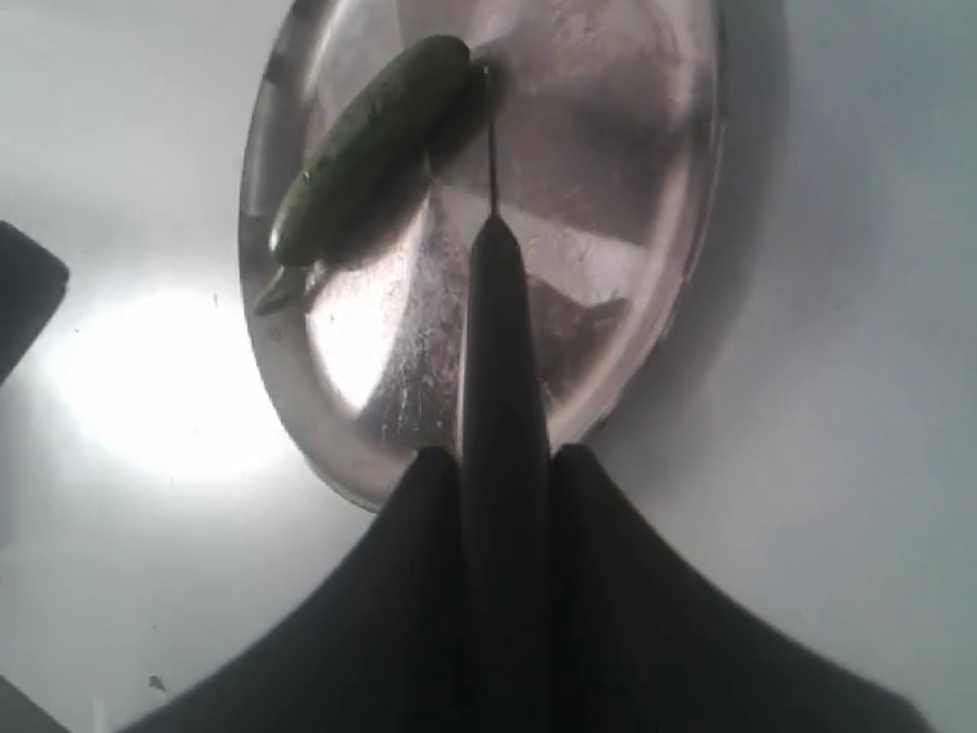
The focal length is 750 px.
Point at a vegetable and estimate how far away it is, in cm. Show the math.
Position in the image: (365, 145)
Edge pixels: (274, 257), (461, 41)
Size in the image = √((461 − 274)² + (257 − 41)²) = 286 px
Physical size ≈ 12.7 cm
Depth = focal length × physical size ÷ size in the image = 750 × 12.7 ÷ 286 = 33.3 cm
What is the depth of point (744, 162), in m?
0.220
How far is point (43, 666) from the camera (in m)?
0.655
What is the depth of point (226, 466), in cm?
43.2
